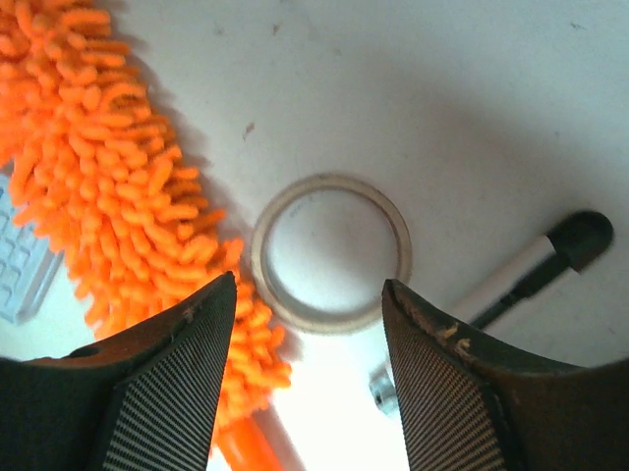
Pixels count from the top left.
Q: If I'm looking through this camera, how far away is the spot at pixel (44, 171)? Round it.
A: Looks like 20 centimeters.
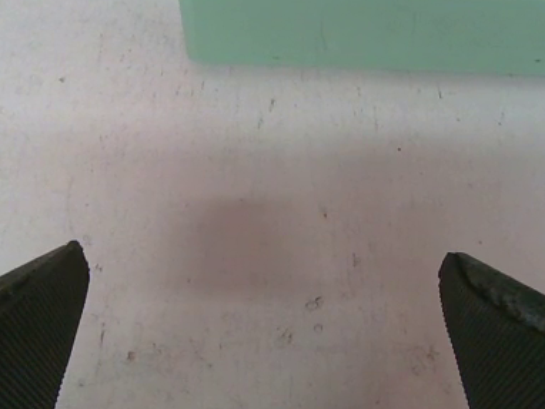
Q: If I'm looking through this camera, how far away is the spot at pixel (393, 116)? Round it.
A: Looks like 23 centimeters.
